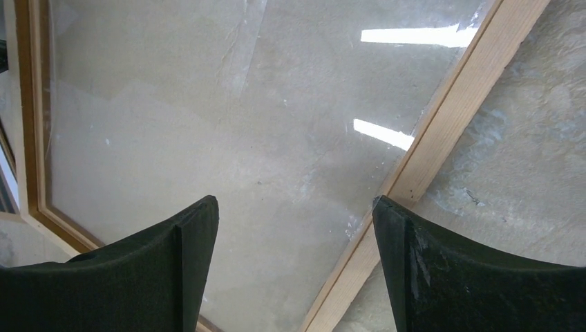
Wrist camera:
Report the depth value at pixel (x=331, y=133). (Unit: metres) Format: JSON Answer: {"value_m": 0.179}
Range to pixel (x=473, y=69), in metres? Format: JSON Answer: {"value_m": 0.126}
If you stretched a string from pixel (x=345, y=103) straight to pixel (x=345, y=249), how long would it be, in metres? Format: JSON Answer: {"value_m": 0.095}
